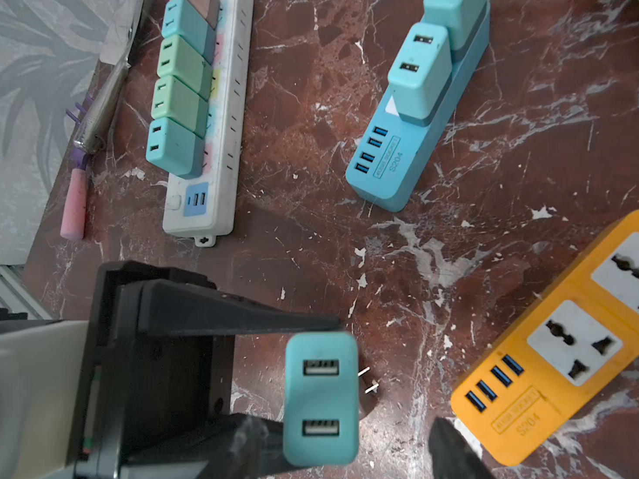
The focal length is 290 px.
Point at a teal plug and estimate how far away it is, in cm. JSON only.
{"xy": [320, 406], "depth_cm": 9.8}
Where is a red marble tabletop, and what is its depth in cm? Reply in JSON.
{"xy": [521, 135], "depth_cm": 22.6}
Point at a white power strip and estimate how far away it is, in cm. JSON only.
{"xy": [228, 135], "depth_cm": 32.2}
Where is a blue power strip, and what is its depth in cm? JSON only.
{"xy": [390, 175], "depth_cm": 23.1}
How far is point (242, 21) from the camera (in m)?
0.345
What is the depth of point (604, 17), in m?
0.214
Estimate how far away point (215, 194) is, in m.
0.307
